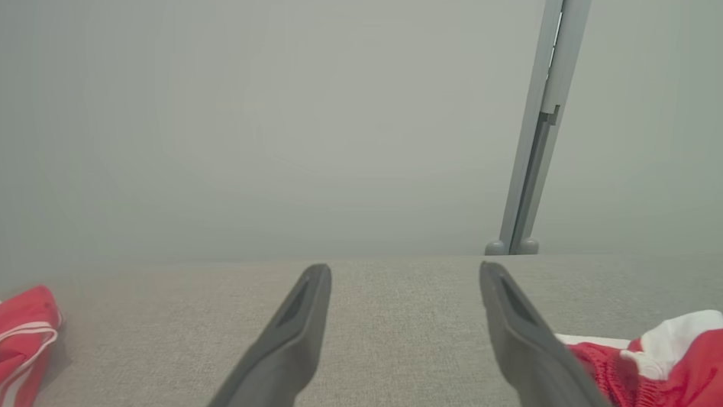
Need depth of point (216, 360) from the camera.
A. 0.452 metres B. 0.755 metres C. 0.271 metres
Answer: C
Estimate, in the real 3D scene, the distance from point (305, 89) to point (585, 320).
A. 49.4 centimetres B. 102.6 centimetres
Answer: A
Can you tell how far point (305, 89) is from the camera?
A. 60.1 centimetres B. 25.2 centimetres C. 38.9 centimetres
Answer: A
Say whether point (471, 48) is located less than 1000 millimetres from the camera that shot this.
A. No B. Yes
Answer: B
